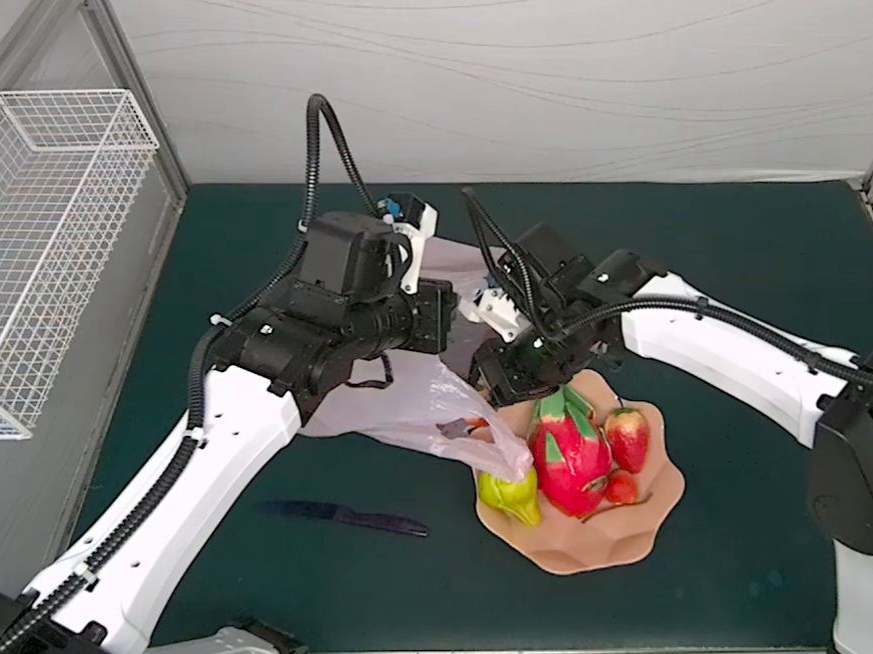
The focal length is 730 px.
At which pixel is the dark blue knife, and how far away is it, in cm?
(365, 521), 88.7 cm
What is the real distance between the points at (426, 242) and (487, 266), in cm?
11.3
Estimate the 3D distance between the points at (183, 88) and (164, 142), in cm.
10.9
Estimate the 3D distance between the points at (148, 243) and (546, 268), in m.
0.801
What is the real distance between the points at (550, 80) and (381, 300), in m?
0.579
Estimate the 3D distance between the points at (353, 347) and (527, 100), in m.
0.686
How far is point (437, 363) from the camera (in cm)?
74.5
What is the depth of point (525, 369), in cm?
75.2
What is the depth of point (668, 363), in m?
0.622
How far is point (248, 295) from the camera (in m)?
0.586
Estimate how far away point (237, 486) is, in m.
0.490
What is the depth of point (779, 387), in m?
0.530
